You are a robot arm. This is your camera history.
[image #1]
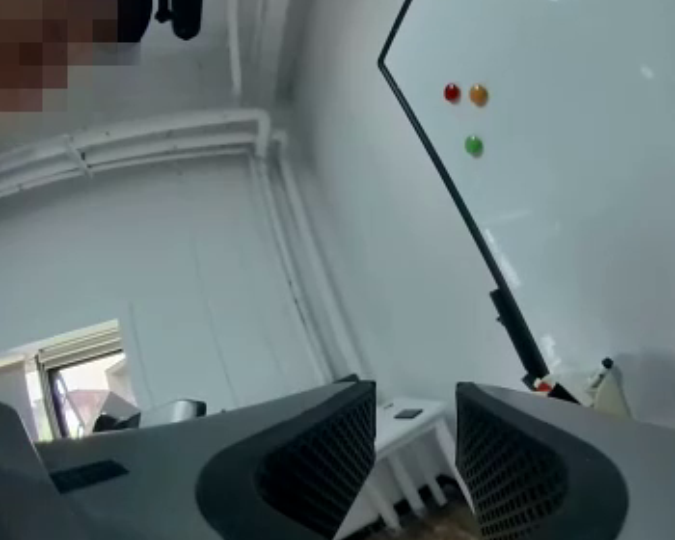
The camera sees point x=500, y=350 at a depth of nine hundred sixty-three millimetres.
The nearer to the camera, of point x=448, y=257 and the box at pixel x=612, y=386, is the box at pixel x=612, y=386.
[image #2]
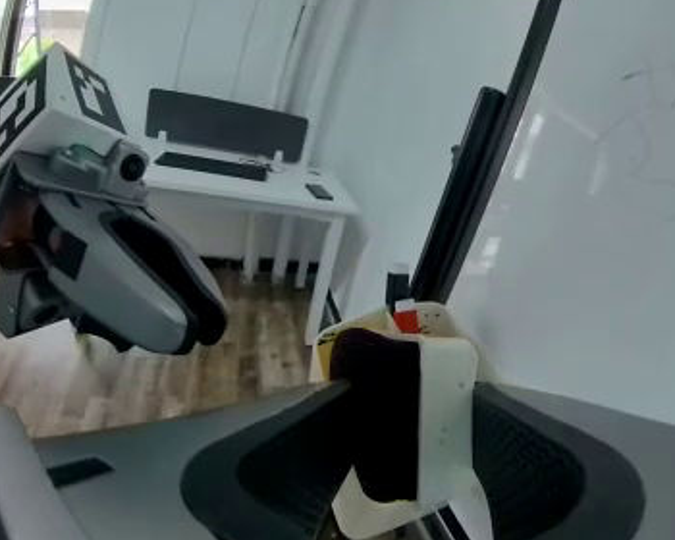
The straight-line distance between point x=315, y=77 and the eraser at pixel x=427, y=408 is one thousand six hundred seventy-two millimetres.
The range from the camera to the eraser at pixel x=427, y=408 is eighty-five millimetres.
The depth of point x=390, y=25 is one thousand two hundred nineteen millimetres.
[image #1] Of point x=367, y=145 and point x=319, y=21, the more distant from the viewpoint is point x=319, y=21.
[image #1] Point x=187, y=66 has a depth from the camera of two thousand one hundred fifty-six millimetres.
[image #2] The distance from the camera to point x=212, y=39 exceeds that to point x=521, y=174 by one thousand seventy-seven millimetres.
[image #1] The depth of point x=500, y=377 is nine hundred ninety-six millimetres.
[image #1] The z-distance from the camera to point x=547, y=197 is three hundred seventeen millimetres.
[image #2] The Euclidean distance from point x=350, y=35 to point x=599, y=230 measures one thousand seven hundred nineteen millimetres.
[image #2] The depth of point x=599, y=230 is one hundred five millimetres.
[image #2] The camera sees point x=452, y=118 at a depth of seven hundred sixty-five millimetres.
